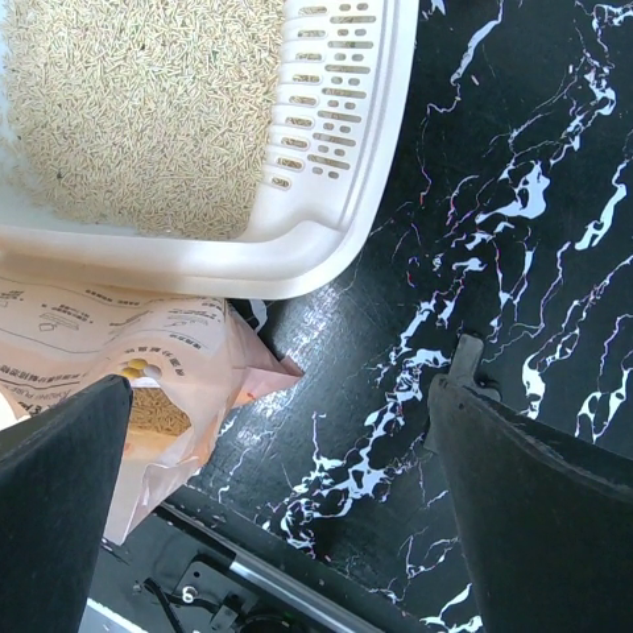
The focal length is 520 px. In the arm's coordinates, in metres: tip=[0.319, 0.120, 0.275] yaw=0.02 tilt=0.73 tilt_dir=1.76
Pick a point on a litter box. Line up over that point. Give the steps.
Litter box: at (344, 69)
Going straight down, the gripper lands at: (335, 297)
Offset right in the image ≈ 0.011 m
Offset up in the image ≈ 0.139 m
Image right, in the arm's axes = (cos(yaw), sin(yaw)) = (cos(0.02), sin(0.02)) = (1.000, 0.020)
Image up, in the arm's axes = (-sin(yaw), cos(yaw)) = (-0.020, 1.000)
Move = offset right × image right + offset up × image up = 0.011 × (1.000, 0.020) + 0.139 × (-0.020, 1.000) = (0.008, 0.139) m
Target = tip + move = (0.319, 0.120) + (0.008, 0.139) = (0.327, 0.259) m
Length of the move = √(0.008² + 0.139²) = 0.139 m
Lined up to begin with (within 0.02 m)? 0.139 ≥ 0.02, so no
